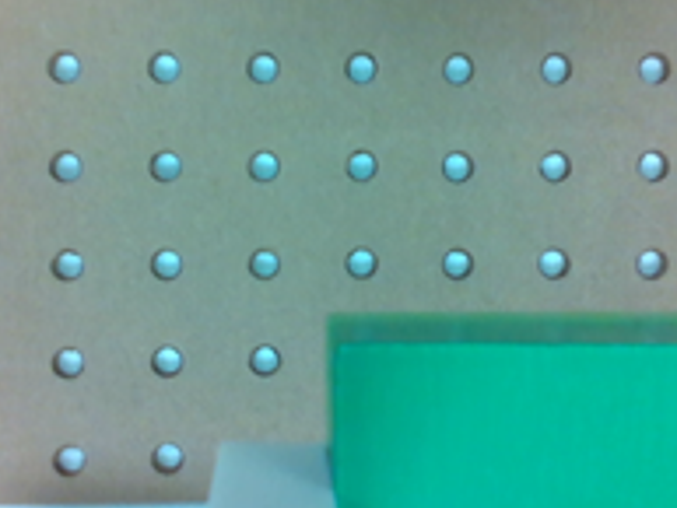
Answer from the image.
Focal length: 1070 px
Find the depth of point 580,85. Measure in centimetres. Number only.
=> 27.1
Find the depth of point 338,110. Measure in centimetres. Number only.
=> 26.8
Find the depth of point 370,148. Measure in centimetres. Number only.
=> 26.9
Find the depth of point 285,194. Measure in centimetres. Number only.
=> 26.9
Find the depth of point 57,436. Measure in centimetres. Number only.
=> 27.1
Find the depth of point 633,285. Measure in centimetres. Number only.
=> 27.6
